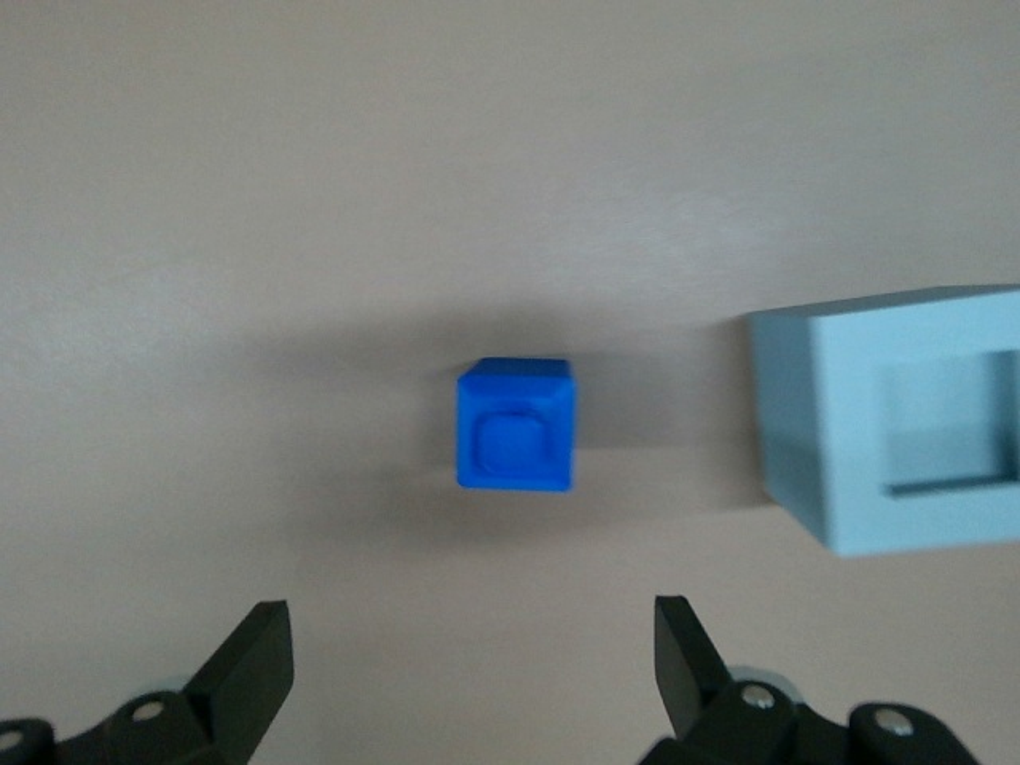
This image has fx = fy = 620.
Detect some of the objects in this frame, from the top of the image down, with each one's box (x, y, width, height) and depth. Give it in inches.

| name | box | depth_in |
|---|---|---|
| light blue box | [749, 285, 271, 271] | 9.0 |
| blue cube | [457, 357, 118, 134] | 9.2 |

